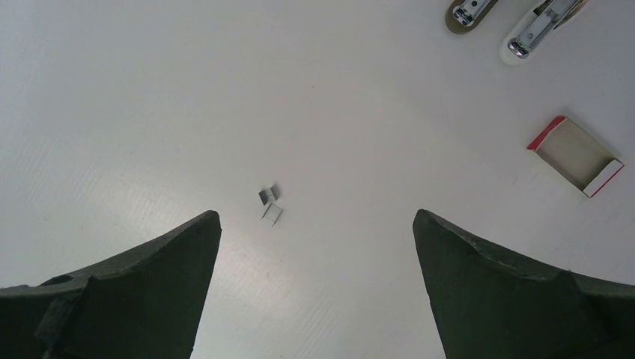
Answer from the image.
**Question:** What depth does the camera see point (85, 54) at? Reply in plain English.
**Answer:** Its depth is about 28.8 cm.

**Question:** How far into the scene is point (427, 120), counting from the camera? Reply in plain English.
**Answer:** Maybe 27.8 cm.

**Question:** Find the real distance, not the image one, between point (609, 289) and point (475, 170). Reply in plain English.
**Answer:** My estimate is 23.9 cm.

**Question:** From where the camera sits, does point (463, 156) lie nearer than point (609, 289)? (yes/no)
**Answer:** No

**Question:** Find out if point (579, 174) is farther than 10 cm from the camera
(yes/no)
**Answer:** Yes

